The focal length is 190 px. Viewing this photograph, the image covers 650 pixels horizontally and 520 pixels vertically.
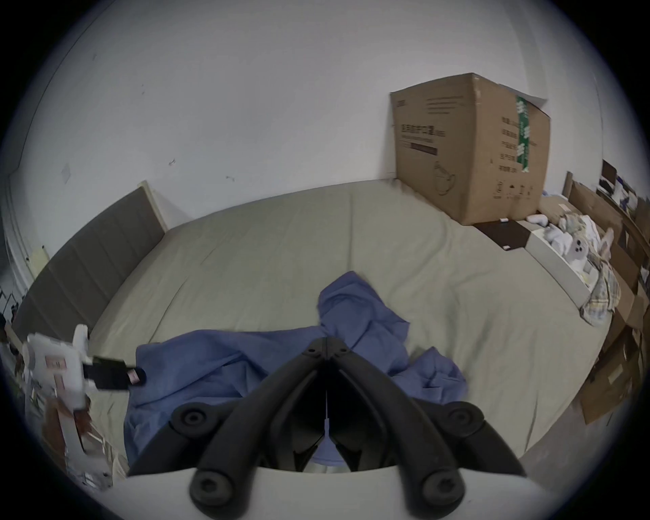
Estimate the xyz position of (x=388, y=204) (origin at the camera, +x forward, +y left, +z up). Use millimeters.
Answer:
(695, -243, 216)

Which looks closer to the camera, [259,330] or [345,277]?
[259,330]

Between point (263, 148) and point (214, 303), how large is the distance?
2.673ft

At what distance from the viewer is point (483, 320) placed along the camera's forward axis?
268 millimetres

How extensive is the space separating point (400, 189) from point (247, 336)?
849mm

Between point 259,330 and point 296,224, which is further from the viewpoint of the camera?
point 296,224

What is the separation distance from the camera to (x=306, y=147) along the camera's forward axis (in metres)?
0.88

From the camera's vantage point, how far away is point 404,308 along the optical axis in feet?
1.08

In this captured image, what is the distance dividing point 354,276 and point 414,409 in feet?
1.16

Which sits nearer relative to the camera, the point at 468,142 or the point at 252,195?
the point at 468,142

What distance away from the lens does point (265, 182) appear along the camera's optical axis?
964 mm

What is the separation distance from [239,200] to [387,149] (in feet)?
2.88

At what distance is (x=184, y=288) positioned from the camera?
1.543ft

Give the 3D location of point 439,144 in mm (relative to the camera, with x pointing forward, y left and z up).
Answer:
(539, -418, 426)

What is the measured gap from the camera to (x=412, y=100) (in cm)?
58.3

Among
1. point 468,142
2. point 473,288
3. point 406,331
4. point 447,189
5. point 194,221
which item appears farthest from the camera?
point 194,221

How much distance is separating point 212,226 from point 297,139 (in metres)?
0.60

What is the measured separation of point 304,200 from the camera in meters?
0.85

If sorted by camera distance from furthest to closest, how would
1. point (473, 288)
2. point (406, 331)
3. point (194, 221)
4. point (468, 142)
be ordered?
point (194, 221)
point (468, 142)
point (473, 288)
point (406, 331)

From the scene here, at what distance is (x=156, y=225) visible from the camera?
35.01 inches

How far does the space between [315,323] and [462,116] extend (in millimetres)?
698

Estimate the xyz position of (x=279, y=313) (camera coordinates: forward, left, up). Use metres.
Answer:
(0.364, 0.089, -0.104)

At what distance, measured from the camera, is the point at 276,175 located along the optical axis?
948 millimetres
